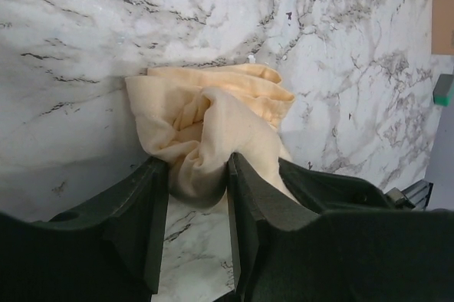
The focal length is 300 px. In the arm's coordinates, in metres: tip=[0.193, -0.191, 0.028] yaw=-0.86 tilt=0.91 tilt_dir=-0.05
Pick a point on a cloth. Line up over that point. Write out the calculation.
Cloth: pixel (199, 116)
Spot straight below the gripper: (197, 159)
Gap right in the image ≈ 0.000 m
Gap up in the image ≈ 0.022 m
Image right, in the arm's axes = (cos(yaw), sin(yaw)) = (cos(-0.86), sin(-0.86)) = (0.652, -0.758)
Image up, in the arm's axes = (-sin(yaw), cos(yaw)) = (0.758, 0.652)
Move = gap right · image right + gap up · image up = 0.000 · (0.652, -0.758) + 0.022 · (0.758, 0.652) = (0.017, 0.014) m
Target = tip + move = (0.193, -0.191) + (0.017, 0.014) = (0.210, -0.177) m
Length of the move = √(0.017² + 0.014²) = 0.022 m
Lined up to begin with (within 0.02 m)? 0.022 ≥ 0.02, so no
